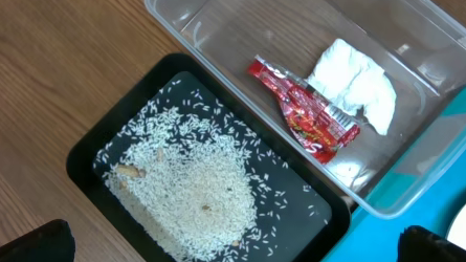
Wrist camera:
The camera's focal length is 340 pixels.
(1) Are my fingertips within 60 centimetres of the black tray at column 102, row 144? True or false?
Solution: True.
(2) Is the napkin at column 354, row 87 inside 50 centimetres of the manipulator's finger tips? True or false?
Solution: True.
